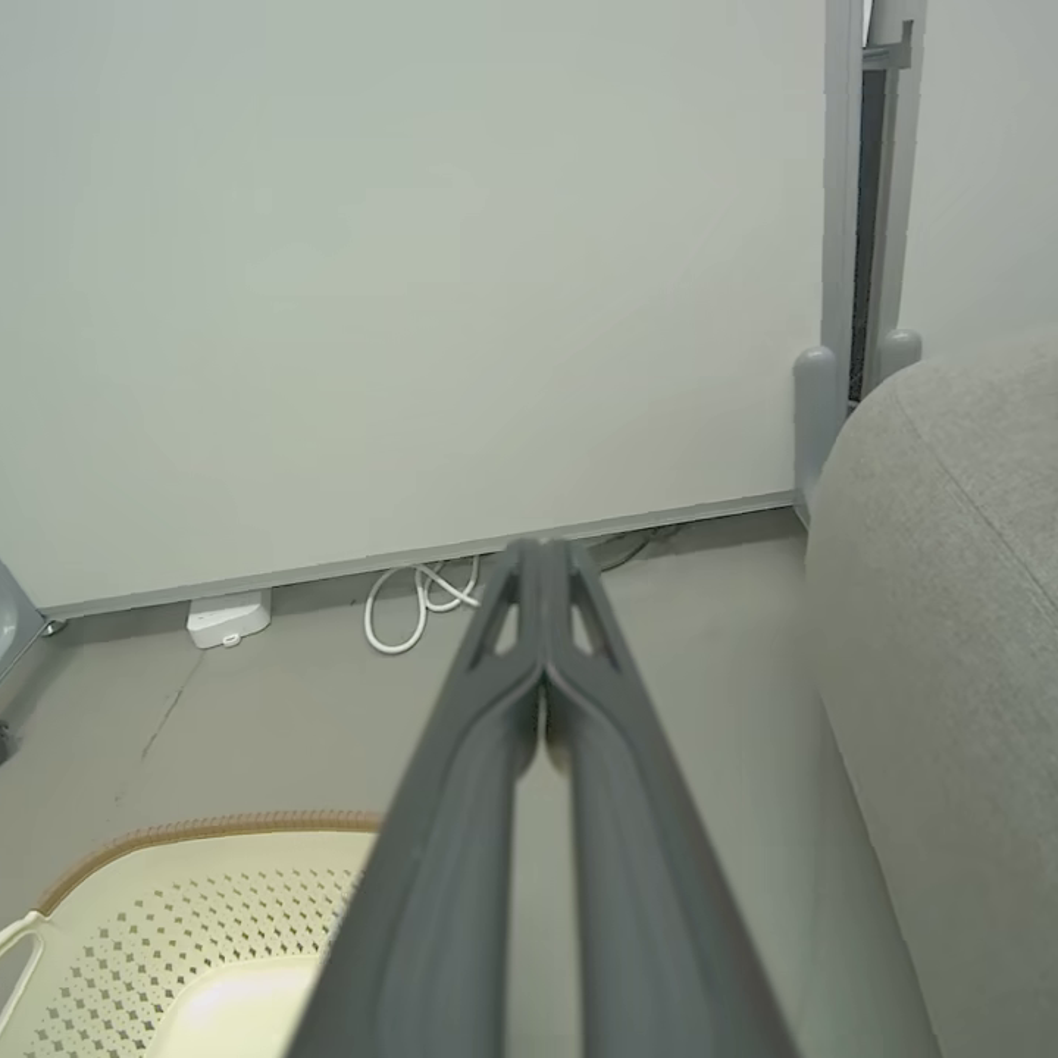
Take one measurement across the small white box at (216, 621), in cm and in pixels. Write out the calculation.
Physical size: about 9.8 cm
Edge pixels: (187, 627), (269, 613)
Size in pixels = sqrt((269 - 187)^2 + (627 - 613)^2) = 83 px
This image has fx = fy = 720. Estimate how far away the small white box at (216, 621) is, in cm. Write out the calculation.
Distance = focal length * physical size / size in pixels = 720 * 9.8 / 83 = 85.0 cm
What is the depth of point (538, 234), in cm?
62.7
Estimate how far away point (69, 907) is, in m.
0.448
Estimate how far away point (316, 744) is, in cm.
71.7
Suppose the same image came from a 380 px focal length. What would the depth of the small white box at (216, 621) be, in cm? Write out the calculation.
Distance = focal length * physical size / size in pixels = 380 * 9.8 / 83 = 44.9 cm
